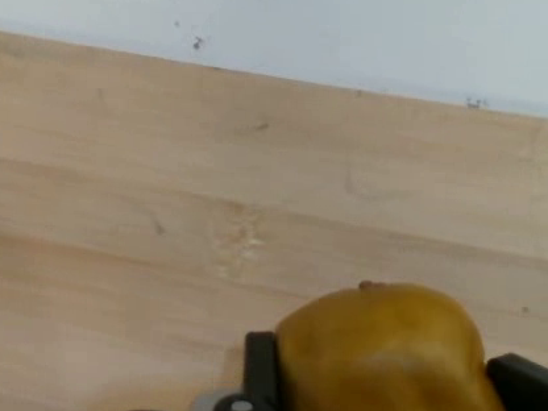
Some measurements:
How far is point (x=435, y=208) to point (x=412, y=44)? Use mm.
Approximately 68 mm.
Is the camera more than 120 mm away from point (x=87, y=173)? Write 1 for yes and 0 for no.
1
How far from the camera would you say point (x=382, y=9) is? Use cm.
Its depth is about 28.6 cm.
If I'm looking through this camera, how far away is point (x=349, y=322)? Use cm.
Roughly 16.4 cm from the viewpoint.
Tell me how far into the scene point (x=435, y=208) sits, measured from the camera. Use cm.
Maybe 24.3 cm.
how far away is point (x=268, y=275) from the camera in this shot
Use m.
Estimated at 0.238 m.
